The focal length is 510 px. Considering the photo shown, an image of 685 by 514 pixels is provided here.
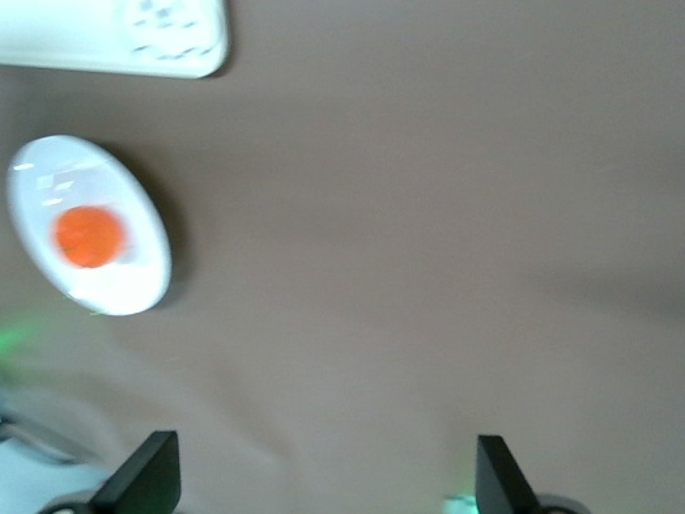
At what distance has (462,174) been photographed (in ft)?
1.408

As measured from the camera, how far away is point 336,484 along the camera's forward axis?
2.225 feet

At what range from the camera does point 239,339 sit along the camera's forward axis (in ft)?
2.070

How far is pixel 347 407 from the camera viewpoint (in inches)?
23.89

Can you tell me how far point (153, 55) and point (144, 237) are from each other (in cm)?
20.3

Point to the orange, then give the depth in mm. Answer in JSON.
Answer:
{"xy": [89, 238], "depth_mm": 587}

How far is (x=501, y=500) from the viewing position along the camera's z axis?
4.59 inches

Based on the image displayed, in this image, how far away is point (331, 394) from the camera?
23.91 inches

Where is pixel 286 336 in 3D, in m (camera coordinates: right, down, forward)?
(-0.064, 0.093, 0.596)

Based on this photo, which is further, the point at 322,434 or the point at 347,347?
the point at 322,434

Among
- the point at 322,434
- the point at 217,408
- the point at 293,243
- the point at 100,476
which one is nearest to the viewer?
the point at 293,243

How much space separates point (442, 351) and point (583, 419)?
5.94 inches

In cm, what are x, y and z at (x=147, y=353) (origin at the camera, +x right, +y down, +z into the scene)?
(-27.5, 13.7, 72.3)

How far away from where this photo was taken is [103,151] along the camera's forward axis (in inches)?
23.24

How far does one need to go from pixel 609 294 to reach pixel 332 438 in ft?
1.257

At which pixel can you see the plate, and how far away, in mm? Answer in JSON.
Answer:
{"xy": [122, 287], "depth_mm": 644}

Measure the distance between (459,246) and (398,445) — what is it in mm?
277

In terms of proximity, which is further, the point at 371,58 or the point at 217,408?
the point at 217,408

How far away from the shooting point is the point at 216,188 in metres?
0.546
